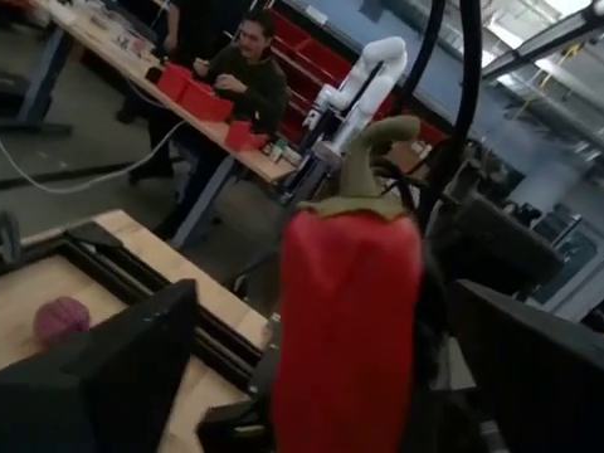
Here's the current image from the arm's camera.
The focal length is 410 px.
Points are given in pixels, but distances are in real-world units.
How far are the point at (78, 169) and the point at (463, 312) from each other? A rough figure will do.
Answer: 2.8 m
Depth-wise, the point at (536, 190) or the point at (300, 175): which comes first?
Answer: It's the point at (300, 175).
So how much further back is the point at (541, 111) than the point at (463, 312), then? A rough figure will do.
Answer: 4.4 m, approximately.
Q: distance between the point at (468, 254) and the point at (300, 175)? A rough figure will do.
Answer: roughly 2.0 m
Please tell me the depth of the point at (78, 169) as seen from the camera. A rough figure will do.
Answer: About 2.5 m from the camera.
